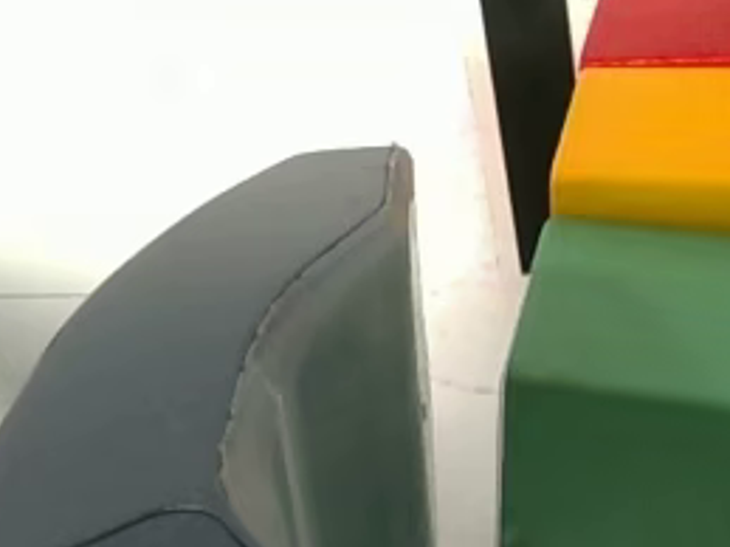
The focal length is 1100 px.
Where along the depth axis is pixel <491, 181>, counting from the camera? 25.2 centimeters
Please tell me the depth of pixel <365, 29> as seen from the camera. 24.1 centimeters
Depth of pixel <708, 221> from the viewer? 15.2 centimeters
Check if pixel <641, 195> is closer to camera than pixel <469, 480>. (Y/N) Y
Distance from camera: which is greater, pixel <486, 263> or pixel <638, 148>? Pixel <486, 263>
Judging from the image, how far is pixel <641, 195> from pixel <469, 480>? 16.3 centimeters
